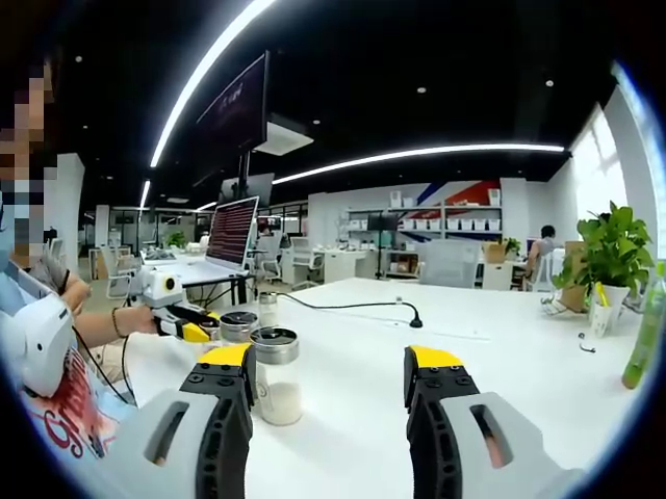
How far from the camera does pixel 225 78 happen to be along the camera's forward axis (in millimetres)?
1624

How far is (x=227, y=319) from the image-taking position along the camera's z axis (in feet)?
0.832

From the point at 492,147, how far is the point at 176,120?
4602 mm

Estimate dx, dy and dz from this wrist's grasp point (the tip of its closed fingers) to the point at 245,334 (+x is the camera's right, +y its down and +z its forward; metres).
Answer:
(-0.117, 0.051, 0.115)

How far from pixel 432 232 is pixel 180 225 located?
600.4cm

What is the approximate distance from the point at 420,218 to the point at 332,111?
3.457 meters

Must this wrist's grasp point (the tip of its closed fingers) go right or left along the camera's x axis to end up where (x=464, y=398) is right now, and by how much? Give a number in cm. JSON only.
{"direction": "right", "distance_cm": 3.5}

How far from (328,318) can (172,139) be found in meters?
3.892

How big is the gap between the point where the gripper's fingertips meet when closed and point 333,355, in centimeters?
31.4

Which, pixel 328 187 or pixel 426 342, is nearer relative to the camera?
pixel 426 342

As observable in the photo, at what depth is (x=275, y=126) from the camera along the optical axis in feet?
8.643

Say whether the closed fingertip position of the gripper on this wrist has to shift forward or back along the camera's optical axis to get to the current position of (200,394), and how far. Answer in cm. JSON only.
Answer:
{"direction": "back", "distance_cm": 7.2}

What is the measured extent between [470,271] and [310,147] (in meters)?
3.455

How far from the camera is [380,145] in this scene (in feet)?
12.091

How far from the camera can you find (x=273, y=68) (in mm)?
1620

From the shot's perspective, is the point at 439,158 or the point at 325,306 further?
the point at 439,158

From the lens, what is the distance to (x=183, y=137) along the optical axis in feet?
8.768

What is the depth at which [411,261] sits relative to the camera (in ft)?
16.679

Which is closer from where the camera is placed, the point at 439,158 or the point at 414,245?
the point at 439,158

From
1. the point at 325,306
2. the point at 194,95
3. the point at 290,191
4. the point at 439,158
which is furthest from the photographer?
the point at 290,191

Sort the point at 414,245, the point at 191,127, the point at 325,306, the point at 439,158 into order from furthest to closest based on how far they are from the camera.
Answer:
the point at 414,245 > the point at 439,158 > the point at 191,127 > the point at 325,306

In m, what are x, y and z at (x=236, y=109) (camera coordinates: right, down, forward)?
(-0.315, -0.466, 0.578)

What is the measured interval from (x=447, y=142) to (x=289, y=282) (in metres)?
4.043

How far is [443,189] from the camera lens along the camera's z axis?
4.697 m

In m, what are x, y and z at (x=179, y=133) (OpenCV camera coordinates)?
(-2.393, -1.821, 2.502)

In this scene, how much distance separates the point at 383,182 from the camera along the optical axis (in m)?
5.450

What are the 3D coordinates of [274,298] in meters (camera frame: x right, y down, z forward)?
(-0.140, 0.125, 0.522)
